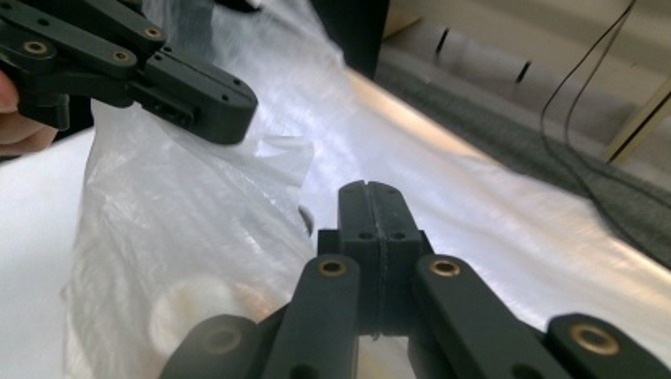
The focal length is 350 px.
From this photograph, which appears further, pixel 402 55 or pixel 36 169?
pixel 402 55

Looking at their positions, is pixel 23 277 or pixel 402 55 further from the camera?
pixel 402 55

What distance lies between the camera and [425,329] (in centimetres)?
6.9

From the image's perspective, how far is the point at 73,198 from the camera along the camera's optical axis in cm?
36.5

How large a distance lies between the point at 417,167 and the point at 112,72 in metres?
0.328

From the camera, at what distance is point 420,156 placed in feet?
1.377

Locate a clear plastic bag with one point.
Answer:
[203,230]

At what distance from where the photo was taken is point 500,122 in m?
1.414

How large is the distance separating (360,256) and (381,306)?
1.2 cm

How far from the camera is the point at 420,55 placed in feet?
5.629

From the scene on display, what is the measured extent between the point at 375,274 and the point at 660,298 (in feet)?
1.220

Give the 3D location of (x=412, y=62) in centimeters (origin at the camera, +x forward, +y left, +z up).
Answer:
(168.3, -36.8, 61.0)

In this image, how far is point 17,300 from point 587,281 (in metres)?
0.497

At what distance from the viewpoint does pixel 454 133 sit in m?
1.377

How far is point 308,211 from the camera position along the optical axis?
0.367 metres

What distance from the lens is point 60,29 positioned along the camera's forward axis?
120 mm

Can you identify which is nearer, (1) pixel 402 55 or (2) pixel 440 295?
(2) pixel 440 295

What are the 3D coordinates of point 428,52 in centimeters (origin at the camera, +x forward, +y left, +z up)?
(173.5, -46.0, 67.7)
